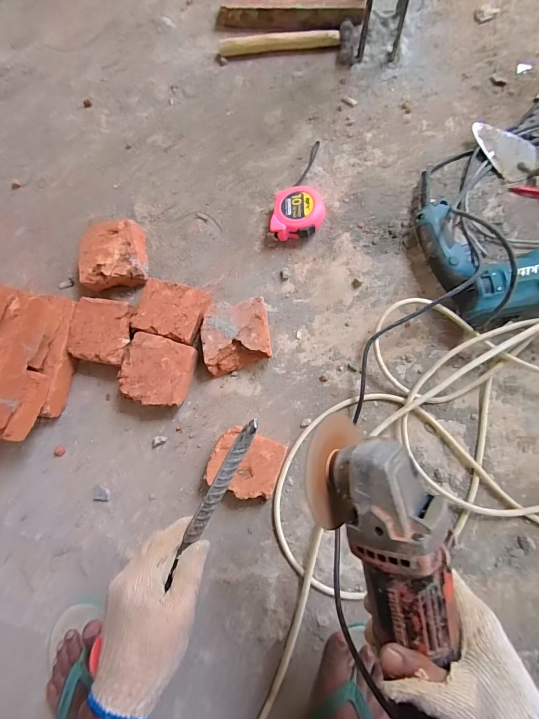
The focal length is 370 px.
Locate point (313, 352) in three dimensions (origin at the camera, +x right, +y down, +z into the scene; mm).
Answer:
(72, -12, 606)

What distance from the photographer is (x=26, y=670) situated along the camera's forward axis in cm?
53.2

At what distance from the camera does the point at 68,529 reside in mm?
572

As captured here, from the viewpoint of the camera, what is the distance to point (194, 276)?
0.649 metres

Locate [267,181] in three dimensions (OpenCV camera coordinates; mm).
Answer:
(-3, -321, 664)

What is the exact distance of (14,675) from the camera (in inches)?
20.84

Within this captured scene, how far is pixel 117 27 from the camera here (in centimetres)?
72.9

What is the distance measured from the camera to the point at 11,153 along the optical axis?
0.695m

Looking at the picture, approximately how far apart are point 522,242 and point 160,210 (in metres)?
0.621

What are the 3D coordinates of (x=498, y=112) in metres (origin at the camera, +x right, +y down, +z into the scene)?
(0.399, -0.431, 0.642)

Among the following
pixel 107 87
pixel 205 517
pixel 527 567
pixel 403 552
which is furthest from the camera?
pixel 107 87

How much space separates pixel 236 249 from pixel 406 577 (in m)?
0.549

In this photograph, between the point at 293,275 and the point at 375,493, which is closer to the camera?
the point at 375,493

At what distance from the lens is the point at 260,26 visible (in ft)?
2.301

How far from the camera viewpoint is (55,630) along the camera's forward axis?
1.725 ft

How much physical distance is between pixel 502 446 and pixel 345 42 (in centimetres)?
74.3

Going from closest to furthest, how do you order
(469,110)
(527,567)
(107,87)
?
(527,567) < (469,110) < (107,87)

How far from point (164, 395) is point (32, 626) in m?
0.386

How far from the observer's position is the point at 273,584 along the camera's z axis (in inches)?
20.75

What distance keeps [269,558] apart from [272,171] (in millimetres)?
643

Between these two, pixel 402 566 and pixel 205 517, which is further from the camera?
pixel 205 517

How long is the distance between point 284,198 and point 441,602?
22.55 inches
